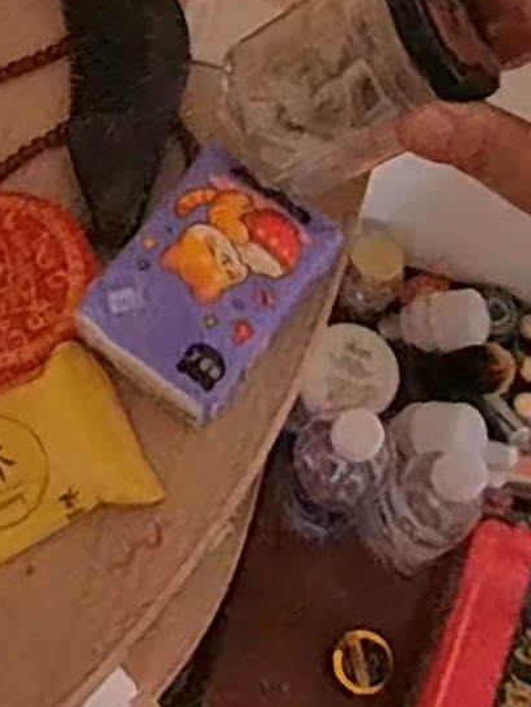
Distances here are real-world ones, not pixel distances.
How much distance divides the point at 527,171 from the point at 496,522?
1.809 feet

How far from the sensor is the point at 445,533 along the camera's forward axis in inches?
31.93

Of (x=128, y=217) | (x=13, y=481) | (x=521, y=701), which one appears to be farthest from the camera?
(x=521, y=701)

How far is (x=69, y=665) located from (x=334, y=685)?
53.3 cm

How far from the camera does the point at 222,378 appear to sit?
1.025 feet

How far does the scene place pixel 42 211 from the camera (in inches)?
13.37

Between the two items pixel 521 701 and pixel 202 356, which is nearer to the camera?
pixel 202 356

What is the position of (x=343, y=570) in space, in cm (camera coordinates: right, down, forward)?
(5.7, 16.2, 81.8)

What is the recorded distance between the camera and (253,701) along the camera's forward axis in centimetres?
81.1

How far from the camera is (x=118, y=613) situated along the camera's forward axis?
31.5 centimetres

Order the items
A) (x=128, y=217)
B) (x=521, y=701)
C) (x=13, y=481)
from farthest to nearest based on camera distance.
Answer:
(x=521, y=701) > (x=128, y=217) > (x=13, y=481)

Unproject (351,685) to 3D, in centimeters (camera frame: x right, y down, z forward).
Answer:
(6.1, 24.2, 80.8)

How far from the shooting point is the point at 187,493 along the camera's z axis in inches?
12.78

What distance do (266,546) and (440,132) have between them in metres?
0.57

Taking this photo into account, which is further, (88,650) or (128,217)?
(128,217)

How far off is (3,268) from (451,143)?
14.5 centimetres

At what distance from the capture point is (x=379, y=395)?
84.5 cm

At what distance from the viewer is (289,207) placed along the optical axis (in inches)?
12.97

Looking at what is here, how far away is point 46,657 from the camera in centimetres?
30.9

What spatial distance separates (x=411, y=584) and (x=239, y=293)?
1.787 feet

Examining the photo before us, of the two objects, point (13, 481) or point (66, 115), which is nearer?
point (13, 481)

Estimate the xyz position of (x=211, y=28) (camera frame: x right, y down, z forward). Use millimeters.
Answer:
(-19, -119, 373)

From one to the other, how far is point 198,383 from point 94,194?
0.08 meters
